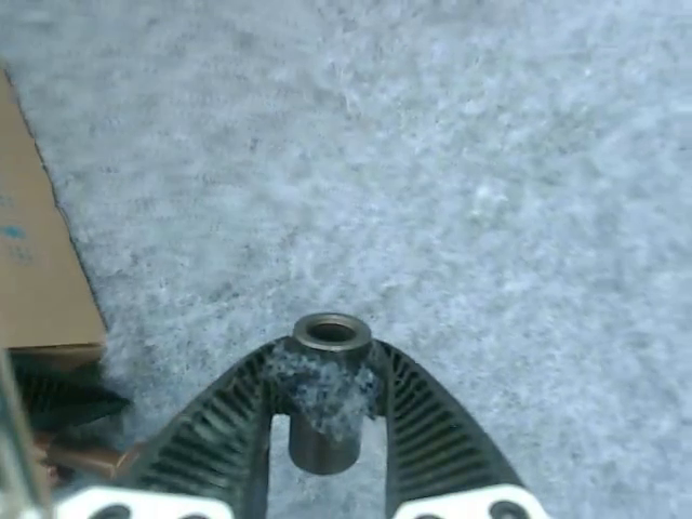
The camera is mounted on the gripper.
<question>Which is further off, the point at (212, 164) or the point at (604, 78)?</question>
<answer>The point at (212, 164).</answer>
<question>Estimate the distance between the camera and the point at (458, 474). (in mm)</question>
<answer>82 mm.</answer>
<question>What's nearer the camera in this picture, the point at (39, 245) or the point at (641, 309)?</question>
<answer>The point at (641, 309).</answer>
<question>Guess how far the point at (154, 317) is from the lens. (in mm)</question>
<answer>185 mm.</answer>
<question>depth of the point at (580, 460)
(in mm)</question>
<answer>137 mm.</answer>
